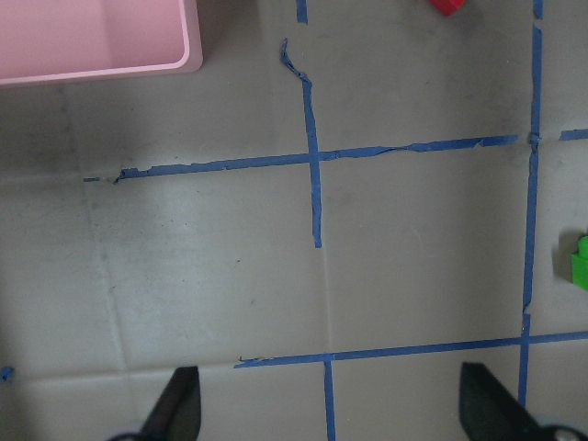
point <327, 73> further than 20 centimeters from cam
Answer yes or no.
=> yes
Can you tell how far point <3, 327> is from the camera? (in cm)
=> 49.6 centimeters
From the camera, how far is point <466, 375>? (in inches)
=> 5.5 inches
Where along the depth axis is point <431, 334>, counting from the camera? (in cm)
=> 50.8 centimeters
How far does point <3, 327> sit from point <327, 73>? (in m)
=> 0.473 meters
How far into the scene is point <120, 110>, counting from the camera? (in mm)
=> 444 millimeters
